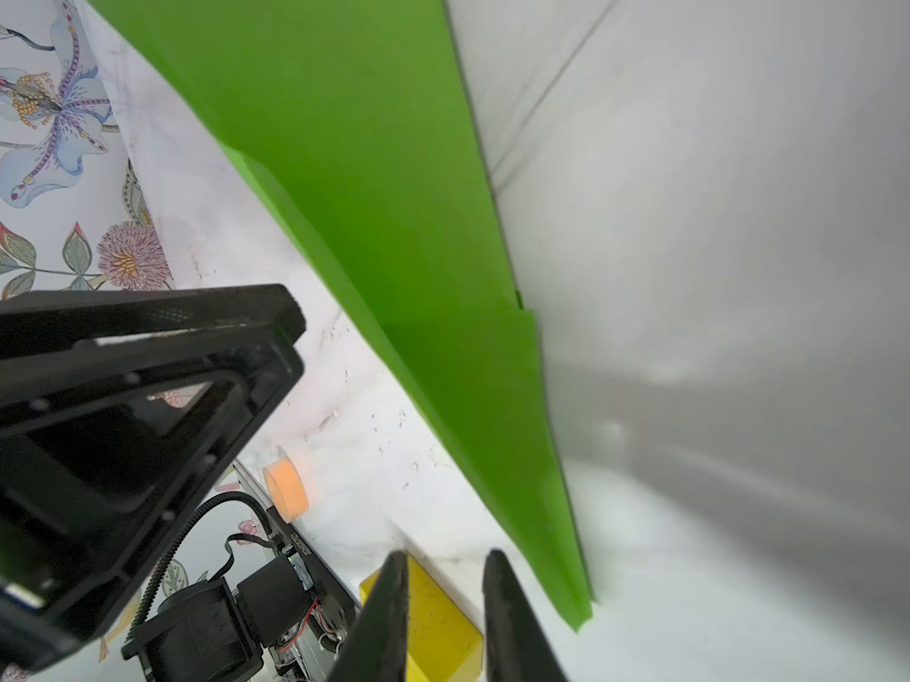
How far must the end effector travel sideways and vertically to aim directly at the small yellow block at (441, 627)? Round it.
Answer:
About 0 cm right and 11 cm down.
How far is the small yellow block at (441, 627) beyond where the jaws currently end, along the gripper axis? Round it.
Answer:
Looks like 5 cm.
Measure the gap from the fingertips to the orange tape roll at (288, 486). Round it.
Answer:
Something like 29 cm.
